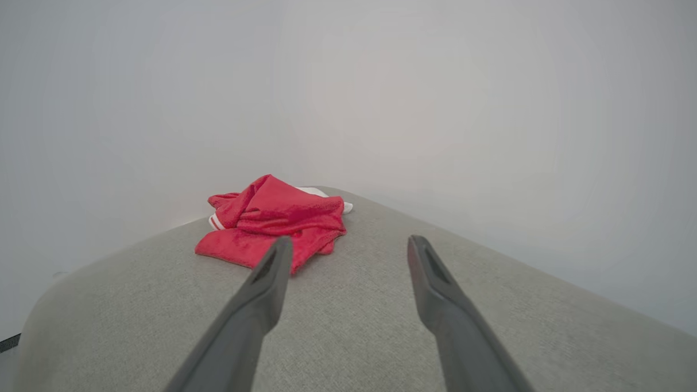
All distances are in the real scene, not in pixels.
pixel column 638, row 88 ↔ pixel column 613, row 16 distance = 96 mm.
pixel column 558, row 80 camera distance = 401 mm.
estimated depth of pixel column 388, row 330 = 272 mm.
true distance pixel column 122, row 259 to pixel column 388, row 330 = 401 mm.
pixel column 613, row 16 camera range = 340 mm.
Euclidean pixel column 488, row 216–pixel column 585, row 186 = 157 mm.
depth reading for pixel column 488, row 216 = 536 mm.
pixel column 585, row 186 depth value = 418 mm.
